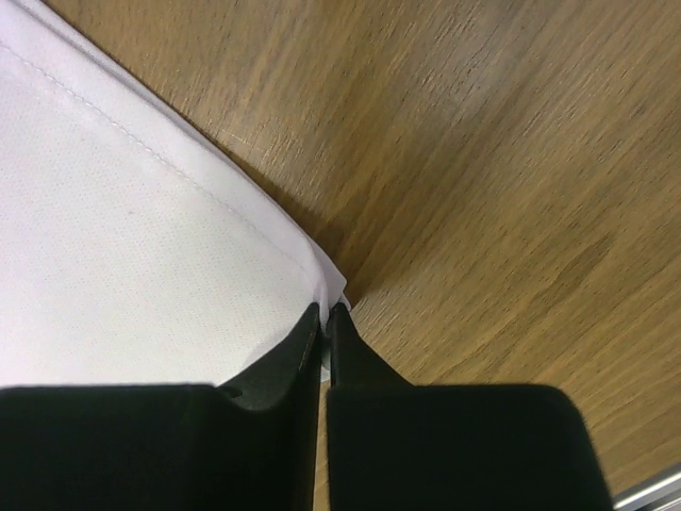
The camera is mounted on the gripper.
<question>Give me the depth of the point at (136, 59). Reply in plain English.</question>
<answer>Around 11.0 cm.</answer>
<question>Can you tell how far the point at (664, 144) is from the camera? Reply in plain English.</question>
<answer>It's 11.5 cm away.</answer>
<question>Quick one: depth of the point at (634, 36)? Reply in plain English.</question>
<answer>Depth: 10.2 cm.</answer>
